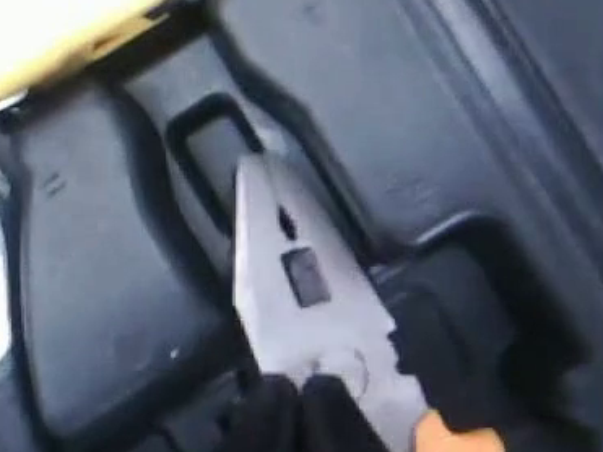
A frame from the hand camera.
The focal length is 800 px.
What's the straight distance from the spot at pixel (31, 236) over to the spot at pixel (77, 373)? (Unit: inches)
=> ~1 in.
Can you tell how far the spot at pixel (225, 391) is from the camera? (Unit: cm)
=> ~15 cm.
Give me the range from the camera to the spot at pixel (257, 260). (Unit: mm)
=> ~124 mm.
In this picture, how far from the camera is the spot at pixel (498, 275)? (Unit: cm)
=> ~14 cm.
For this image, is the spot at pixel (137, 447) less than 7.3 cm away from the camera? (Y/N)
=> N.
